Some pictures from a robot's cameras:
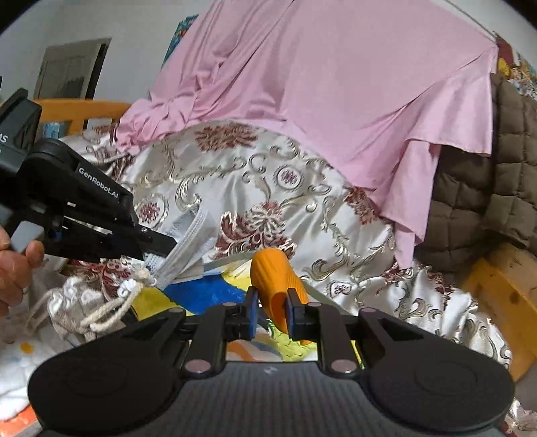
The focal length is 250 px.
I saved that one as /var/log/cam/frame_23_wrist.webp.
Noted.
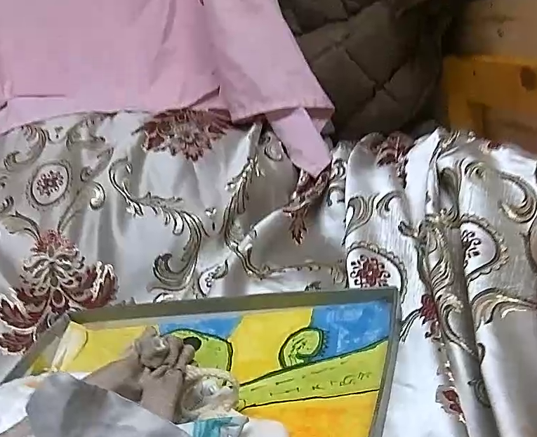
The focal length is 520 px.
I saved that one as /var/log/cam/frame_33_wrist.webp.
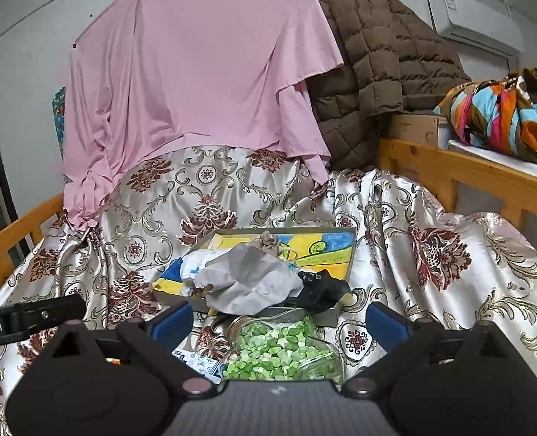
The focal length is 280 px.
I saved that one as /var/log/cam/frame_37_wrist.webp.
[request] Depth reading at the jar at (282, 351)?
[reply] 298 millimetres
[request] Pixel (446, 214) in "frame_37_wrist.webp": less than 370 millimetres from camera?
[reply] nope
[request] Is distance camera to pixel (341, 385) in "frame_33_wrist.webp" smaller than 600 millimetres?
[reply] yep
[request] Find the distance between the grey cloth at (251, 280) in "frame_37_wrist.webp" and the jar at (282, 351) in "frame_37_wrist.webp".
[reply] 128 millimetres
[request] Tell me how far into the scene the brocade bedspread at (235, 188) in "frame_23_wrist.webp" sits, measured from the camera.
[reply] 473 millimetres
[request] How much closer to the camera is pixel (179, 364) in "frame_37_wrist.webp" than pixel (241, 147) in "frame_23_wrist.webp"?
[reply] 472 millimetres
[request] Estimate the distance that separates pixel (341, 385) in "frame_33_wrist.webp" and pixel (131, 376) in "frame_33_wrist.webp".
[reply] 145 millimetres
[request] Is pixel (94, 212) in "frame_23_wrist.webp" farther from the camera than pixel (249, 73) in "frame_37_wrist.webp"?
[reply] nope
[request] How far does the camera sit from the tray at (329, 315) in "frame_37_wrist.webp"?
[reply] 351 millimetres
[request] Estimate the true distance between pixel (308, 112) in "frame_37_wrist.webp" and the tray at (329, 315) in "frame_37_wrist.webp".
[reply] 665 millimetres
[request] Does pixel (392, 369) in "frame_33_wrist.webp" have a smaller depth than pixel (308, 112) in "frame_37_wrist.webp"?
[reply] yep
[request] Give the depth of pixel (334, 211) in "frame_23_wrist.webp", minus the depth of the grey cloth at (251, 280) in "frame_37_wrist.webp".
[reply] 89 millimetres
